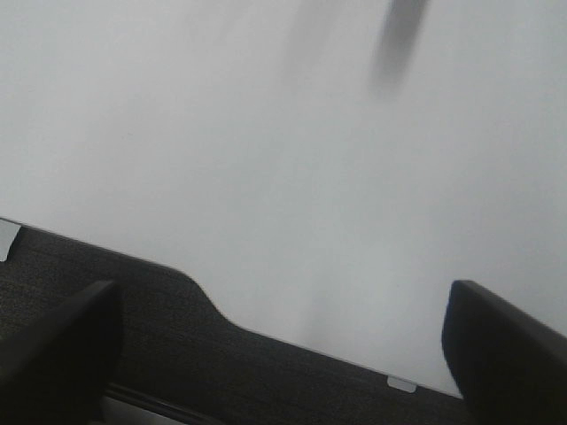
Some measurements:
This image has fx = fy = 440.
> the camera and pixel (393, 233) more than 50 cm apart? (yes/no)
no
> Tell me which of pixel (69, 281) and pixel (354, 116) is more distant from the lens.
Comparing how far pixel (69, 281) and pixel (354, 116) are from the camera, the farther is pixel (69, 281).
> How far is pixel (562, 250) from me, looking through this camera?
Pixel (562, 250) lies at roughly 32.6 cm from the camera.
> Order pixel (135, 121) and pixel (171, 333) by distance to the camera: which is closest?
Between pixel (135, 121) and pixel (171, 333), the one that comes first in depth is pixel (135, 121).
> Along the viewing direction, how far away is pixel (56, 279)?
Pixel (56, 279) is at a depth of 106.7 cm.
